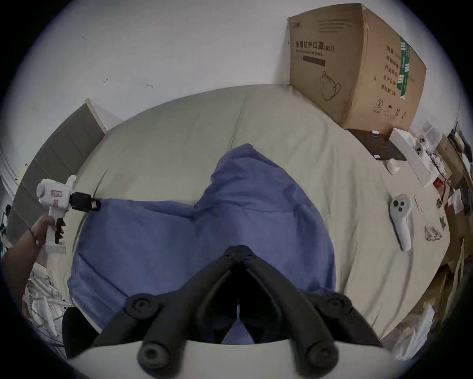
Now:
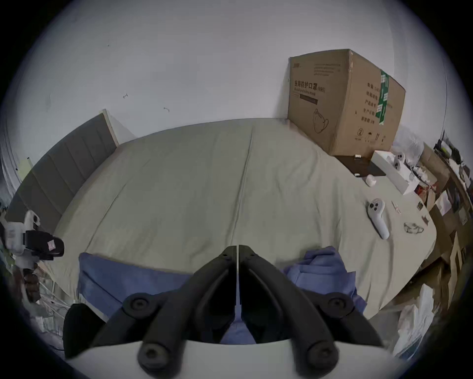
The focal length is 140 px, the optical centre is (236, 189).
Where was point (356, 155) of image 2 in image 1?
[373, 131]
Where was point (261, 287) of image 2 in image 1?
on the gripper
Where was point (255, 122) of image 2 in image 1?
[251, 89]
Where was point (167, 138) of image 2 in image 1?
[150, 117]
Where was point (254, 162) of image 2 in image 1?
[243, 137]
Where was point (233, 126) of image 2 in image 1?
[224, 95]
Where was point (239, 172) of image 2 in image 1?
[222, 152]
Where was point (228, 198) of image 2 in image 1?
[203, 190]
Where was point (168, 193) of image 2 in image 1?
[138, 187]
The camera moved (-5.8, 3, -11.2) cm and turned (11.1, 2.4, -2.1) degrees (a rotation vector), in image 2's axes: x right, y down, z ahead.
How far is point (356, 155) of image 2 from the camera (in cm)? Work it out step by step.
Match in image 1: (373, 131)
Lens distortion: too large to triangulate
Depth ≈ 52.7 cm
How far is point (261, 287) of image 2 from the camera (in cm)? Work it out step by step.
Match in image 1: it moves with the camera, so can't triangulate
Depth ≈ 6.2 cm
